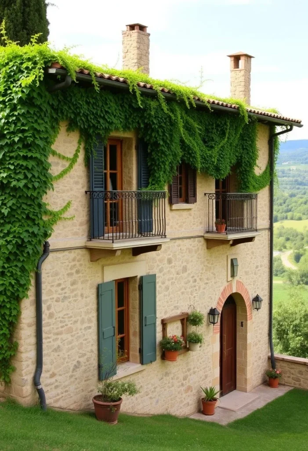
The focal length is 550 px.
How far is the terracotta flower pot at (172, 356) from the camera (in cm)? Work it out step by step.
Edge pixels: (164, 354), (178, 354)
True size ~ 32.0 cm
Size in pixels = 178 - 164 = 14 px
Distance = focal length * true size / size in pixels = 550 * 32.0 / 14 = 1257.1 cm
